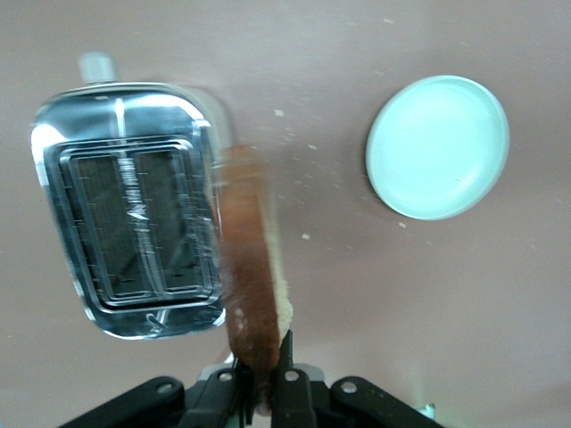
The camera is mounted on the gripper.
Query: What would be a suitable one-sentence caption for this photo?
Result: A gripper holds a slice of bread between a silver toaster and a pale mint-green plate.
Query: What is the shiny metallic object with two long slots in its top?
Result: A toaster
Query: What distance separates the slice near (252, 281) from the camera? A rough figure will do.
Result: I'd say 114 mm.
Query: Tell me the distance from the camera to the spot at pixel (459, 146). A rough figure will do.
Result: Approximately 494 mm.
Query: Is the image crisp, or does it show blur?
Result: It shows some blur
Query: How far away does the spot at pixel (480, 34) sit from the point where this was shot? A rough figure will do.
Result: Estimated at 453 mm.
